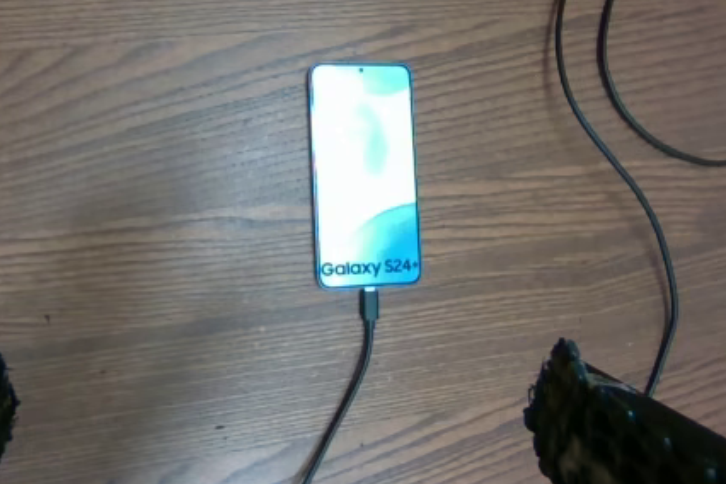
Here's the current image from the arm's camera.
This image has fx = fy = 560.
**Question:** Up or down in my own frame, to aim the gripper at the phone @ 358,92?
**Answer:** down

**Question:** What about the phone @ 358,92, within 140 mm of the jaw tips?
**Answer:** no

